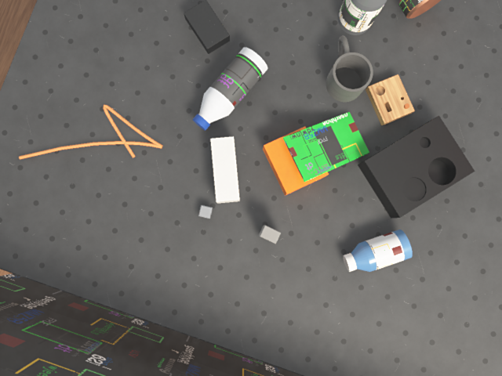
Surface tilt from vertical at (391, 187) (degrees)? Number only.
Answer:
90
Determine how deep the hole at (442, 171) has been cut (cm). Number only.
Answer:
3.1
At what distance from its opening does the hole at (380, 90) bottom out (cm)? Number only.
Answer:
1.0
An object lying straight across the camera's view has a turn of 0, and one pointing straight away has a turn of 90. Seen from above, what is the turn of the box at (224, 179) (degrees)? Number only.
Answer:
85
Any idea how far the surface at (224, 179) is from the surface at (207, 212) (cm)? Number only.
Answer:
7.2
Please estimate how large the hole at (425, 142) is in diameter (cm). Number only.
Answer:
2.0
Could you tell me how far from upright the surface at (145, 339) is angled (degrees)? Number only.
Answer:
0
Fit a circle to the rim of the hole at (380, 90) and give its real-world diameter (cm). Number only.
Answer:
1.9
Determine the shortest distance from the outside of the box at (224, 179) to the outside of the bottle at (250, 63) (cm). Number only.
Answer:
2.2
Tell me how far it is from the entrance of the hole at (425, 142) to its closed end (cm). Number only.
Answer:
0.9
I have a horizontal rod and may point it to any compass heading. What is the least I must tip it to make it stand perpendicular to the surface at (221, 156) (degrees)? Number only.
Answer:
90
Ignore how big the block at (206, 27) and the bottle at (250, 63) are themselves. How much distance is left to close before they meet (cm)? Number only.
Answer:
3.6
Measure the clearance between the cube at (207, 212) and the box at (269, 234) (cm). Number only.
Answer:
9.3
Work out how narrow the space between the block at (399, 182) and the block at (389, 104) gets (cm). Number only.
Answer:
3.0
